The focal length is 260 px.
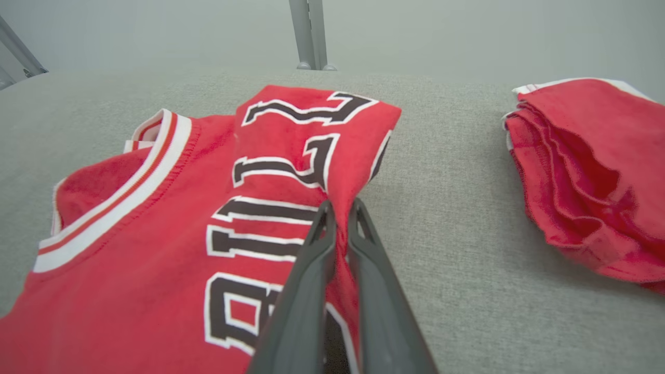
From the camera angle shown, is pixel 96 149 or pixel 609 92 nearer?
pixel 609 92

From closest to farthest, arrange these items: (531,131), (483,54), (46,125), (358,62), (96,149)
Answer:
(531,131)
(96,149)
(46,125)
(483,54)
(358,62)

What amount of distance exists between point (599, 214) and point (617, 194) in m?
0.013

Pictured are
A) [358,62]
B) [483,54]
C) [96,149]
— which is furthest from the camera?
[358,62]

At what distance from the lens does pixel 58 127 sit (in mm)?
277

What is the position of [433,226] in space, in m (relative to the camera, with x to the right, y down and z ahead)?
(0.065, 0.026, 0.165)

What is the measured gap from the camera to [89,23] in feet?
2.282

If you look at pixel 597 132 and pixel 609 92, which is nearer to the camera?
pixel 597 132

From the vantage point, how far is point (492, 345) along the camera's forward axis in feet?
0.405

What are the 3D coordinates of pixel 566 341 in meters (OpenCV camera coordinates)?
(0.116, 0.077, 0.121)

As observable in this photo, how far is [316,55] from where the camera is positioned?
2.040 feet

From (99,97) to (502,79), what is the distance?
712mm

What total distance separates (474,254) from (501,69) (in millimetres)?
547

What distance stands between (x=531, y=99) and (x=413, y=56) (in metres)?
0.442

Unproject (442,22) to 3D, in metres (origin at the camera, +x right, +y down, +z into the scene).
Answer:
(0.216, -0.324, 0.495)

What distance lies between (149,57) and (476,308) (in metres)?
0.978

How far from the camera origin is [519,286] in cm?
13.9

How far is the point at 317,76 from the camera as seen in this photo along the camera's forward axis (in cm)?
32.3

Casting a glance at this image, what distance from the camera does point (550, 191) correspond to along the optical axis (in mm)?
137

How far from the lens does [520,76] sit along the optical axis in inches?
20.76

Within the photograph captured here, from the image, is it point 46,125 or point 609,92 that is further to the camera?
point 46,125

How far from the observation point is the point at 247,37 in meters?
0.628

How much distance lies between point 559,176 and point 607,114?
92 millimetres
